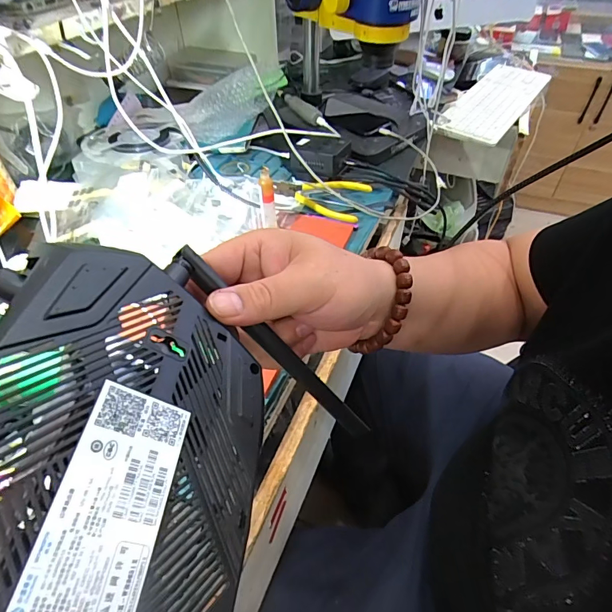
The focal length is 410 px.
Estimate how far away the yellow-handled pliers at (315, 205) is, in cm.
61.3
